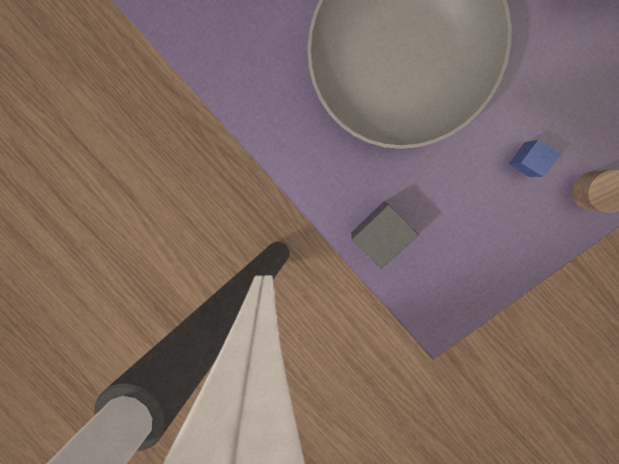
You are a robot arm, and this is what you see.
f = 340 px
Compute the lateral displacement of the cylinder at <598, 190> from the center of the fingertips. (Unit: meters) right: 0.283 meters
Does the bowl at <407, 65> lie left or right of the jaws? right
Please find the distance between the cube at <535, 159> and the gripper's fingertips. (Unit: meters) around 0.297 meters
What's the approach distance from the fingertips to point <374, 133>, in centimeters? around 21.4 centimeters
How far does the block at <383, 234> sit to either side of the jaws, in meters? right: 0.088 meters
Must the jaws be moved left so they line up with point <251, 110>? yep
